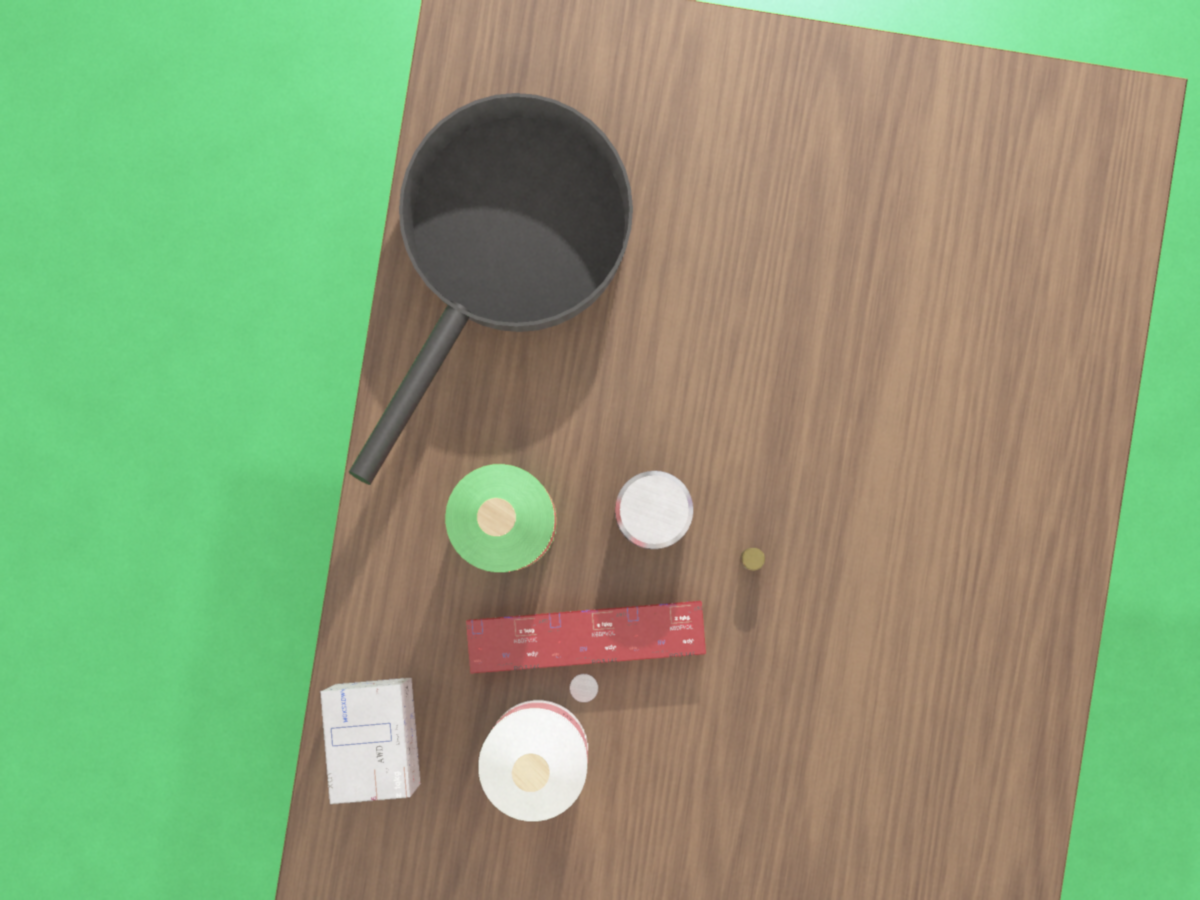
(1) is the camera less than 1.3 meters away from the pot seen at (505, 230)
Solution: no
(2) Let me know the depth of the cylinder seen at (752, 559).
Solution: Approximately 2.88 meters.
(3) Report the point-to-point distance between the box seen at (370, 740) and the can seen at (653, 510).
Solution: Approximately 0.31 meters.
(4) How far away does the spot at (529, 643) sit from the point where this was shot?
Solution: 2.89 meters.
